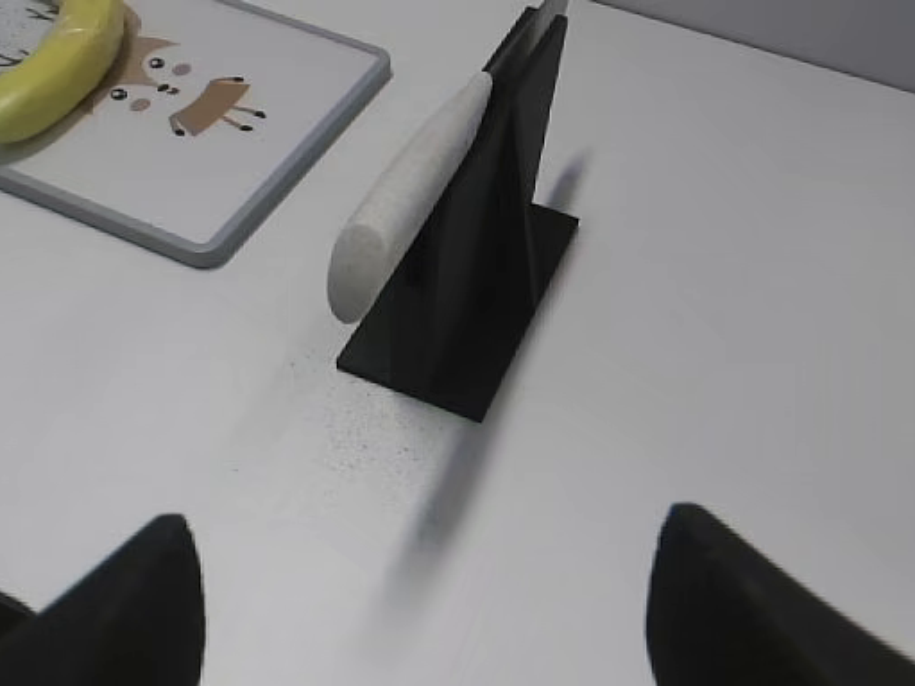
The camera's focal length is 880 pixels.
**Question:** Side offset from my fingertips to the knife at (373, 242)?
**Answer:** For the knife at (373, 242): 1.6 cm left.

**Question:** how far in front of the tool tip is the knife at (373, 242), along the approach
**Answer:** About 17.1 cm, forward only.

